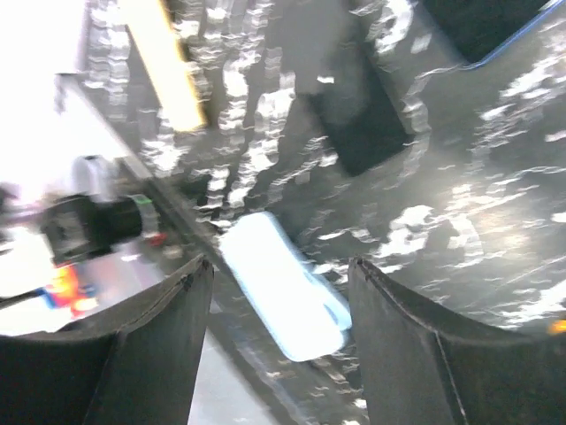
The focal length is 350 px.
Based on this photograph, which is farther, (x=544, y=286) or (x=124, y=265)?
(x=124, y=265)

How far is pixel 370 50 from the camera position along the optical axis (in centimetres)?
25.4

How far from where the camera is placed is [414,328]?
0.244ft

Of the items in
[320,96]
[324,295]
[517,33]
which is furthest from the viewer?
[324,295]

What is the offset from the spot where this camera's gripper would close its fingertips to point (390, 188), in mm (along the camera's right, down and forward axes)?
(86, -42, 124)

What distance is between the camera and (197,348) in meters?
0.121

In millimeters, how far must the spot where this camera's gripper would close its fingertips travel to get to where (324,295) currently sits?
196

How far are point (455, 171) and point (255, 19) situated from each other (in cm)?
21.6

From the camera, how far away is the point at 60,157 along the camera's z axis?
0.663 m

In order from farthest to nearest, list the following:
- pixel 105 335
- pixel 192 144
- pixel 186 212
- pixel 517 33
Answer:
pixel 186 212, pixel 192 144, pixel 517 33, pixel 105 335

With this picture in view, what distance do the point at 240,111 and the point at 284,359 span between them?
28.7cm

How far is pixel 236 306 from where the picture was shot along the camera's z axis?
441 millimetres

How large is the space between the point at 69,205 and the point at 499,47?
438mm

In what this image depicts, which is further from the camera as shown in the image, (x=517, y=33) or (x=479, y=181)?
(x=479, y=181)

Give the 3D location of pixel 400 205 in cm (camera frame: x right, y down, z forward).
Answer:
(9.2, -0.8, 27.2)

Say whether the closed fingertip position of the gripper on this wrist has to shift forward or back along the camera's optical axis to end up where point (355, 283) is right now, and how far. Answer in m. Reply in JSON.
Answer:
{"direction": "back", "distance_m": 0.018}

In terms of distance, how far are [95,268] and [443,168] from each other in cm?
68.6

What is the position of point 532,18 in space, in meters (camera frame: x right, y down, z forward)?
(0.138, -0.109, 0.190)

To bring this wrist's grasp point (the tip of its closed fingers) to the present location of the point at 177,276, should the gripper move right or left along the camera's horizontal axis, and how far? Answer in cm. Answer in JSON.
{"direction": "left", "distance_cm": 3.4}

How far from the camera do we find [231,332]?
46.1cm

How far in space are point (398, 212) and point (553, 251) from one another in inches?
4.00

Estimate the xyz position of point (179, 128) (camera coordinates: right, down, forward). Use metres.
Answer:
(-0.113, -0.094, 0.375)

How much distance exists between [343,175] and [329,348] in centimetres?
16.9

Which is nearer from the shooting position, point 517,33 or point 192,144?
point 517,33

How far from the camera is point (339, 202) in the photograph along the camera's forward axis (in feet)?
1.000

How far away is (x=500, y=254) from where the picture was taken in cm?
23.6

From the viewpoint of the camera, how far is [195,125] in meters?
0.377
